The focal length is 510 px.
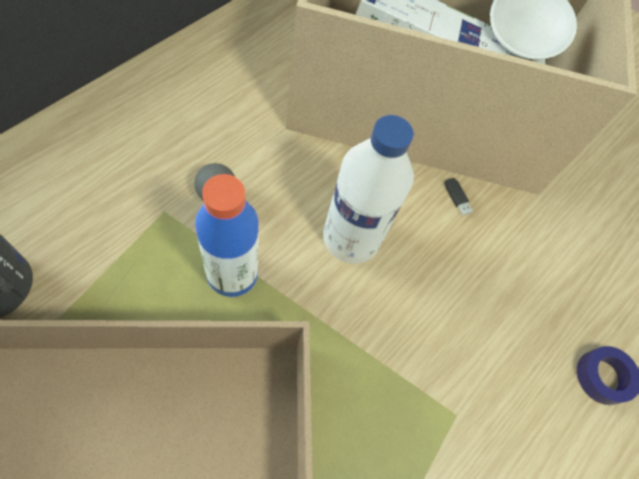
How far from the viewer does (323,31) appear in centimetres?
45.6

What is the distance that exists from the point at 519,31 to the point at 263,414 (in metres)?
0.457

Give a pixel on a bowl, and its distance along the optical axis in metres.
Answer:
(533,26), 0.534 metres

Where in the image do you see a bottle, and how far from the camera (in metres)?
(369, 191), 0.409 metres

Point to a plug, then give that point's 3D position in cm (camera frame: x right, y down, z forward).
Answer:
(457,196), at (15.3, -4.8, 56.8)

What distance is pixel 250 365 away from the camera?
469 millimetres

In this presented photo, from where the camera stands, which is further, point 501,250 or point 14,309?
point 501,250

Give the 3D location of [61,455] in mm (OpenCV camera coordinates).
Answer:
(-211, 177, 421)

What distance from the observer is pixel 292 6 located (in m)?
0.677

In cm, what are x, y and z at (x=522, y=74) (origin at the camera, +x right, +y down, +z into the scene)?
(17.7, -14.4, 44.8)

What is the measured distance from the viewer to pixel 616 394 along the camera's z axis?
480 millimetres

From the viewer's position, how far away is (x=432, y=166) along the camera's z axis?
0.589 metres

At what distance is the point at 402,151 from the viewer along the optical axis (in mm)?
380

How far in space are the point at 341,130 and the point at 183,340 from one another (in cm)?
28.2

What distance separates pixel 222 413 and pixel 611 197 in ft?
1.628

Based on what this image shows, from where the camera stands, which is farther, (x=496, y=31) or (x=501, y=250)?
(x=501, y=250)

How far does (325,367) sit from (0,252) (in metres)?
0.292

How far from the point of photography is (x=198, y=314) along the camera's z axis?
1.596 ft

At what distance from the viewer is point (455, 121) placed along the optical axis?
20.36 inches
